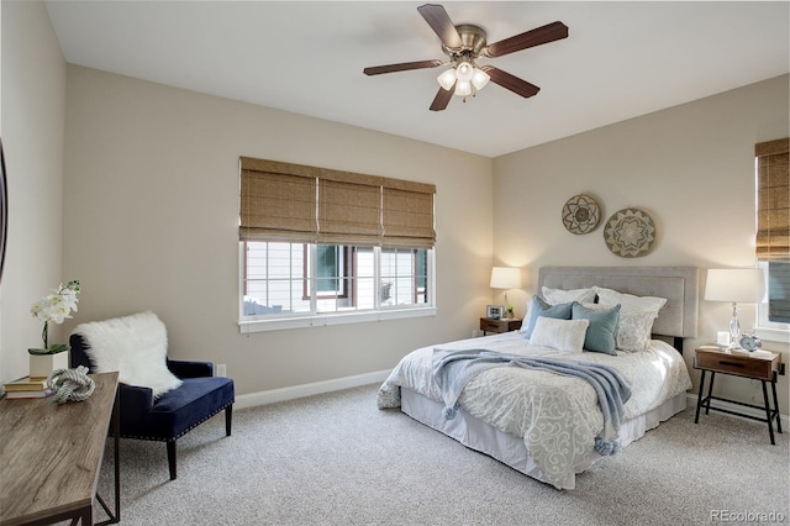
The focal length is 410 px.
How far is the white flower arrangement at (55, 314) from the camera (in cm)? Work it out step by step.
Opposite edges: (79, 282), (42, 352)
True size ≈ 36.4 cm
Size in pixels = √((79 − 42)² + (352 − 282)²) = 79 px
Distance from the camera = focal length × true size ÷ size in pixels = 410 × 36.4 ÷ 79 = 188.9 cm
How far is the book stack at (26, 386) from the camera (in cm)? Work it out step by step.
Opposite edges: (4, 388), (46, 387)
True size ≈ 17.5 cm
Size in pixels = √((46 − 4)² + (388 − 387)²) = 42 px
Distance from the camera = focal length × true size ÷ size in pixels = 410 × 17.5 ÷ 42 = 170.8 cm
